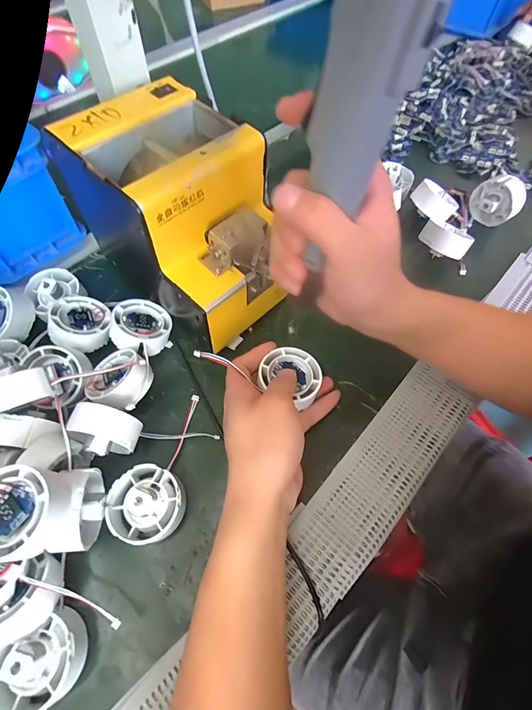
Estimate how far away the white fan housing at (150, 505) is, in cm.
26.5
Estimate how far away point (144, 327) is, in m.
0.324
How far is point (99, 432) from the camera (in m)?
0.263
